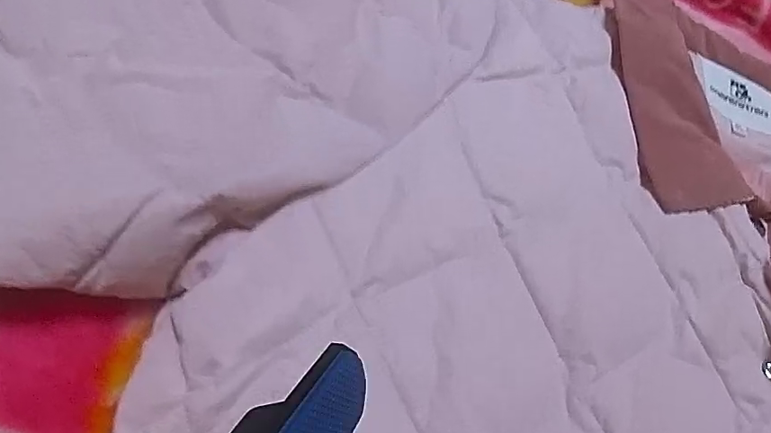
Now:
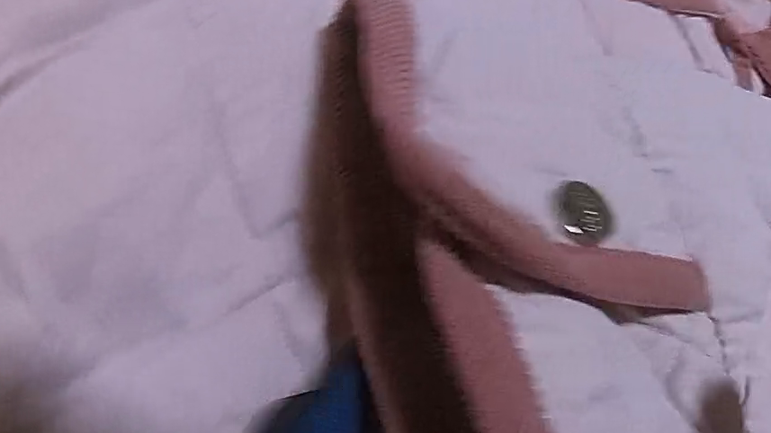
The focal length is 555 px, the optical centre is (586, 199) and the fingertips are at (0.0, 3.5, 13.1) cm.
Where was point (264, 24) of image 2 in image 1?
[416, 311]
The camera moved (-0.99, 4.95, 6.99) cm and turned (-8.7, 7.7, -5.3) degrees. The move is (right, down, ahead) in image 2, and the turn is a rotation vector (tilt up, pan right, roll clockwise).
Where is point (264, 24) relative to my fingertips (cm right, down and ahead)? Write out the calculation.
In image 1: (416, 311)
Lens distortion: too large to triangulate
Estimated depth ≈ 11.5 cm
Right of the camera ≈ -7.9 cm
Down from the camera ≈ -4.3 cm
Offset = (right, down, depth) − fingertips = (-7.9, -4.3, 11.5) − (0.0, 3.5, 13.1) = (-7.9, -7.8, -1.6) cm
Would closing now pinch that exact spot? no
